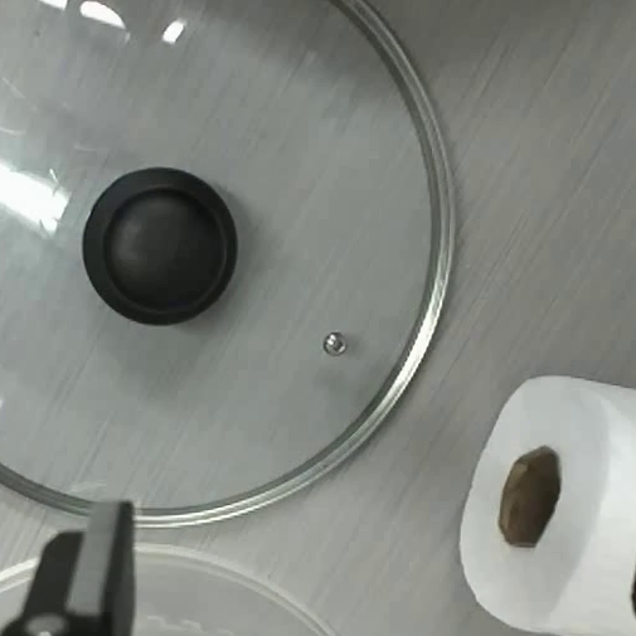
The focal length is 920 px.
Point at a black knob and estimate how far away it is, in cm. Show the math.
Location: (160, 227)
Edge pixels: (159, 168), (159, 324)
Span in pixels = 324 - 168 = 156 px
Real span ≈ 5.8 cm
Depth = focal length * real span / span in pixels = 920 * 5.8 / 156 = 34.2 cm
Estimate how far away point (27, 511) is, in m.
0.42
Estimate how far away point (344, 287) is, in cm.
40.3
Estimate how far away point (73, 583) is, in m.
0.13
